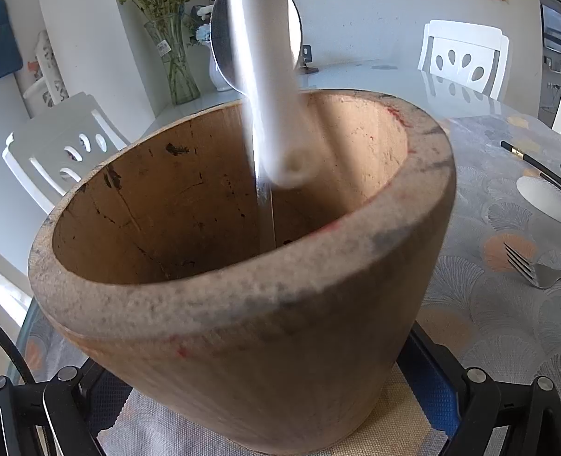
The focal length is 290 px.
<question>When you look at this photo, can you tell me which of the two, the patterned tablecloth located at (x=504, y=341) or the surface at (x=413, y=36), is positioned farther away from the camera that took it?</question>
<answer>The surface at (x=413, y=36) lies farther out.</answer>
<question>in the picture how much farther away the surface at (x=138, y=125) is than the surface at (x=144, y=233)</question>
<answer>Roughly 0.628 m farther from the camera.</answer>
<question>Depth reading at the surface at (x=465, y=365)?</question>
<answer>Depth: 0.118 m.</answer>
<question>What's the length of the vector from the surface at (x=413, y=36) to the patterned tablecloth located at (x=504, y=341)?</question>
<answer>They're about 1.165 m apart.</answer>
<question>Checking: how far is the surface at (x=90, y=394) from my camera right now?</question>
<answer>Somewhere near 0.061 m.</answer>
<question>What is the depth value of the surface at (x=425, y=235)?</question>
<answer>Close to 0.041 m.</answer>
<question>Estimate, in the real 3D scene, the distance from the surface at (x=465, y=365) to the surface at (x=138, y=125).</question>
<answer>It's about 0.888 m.</answer>
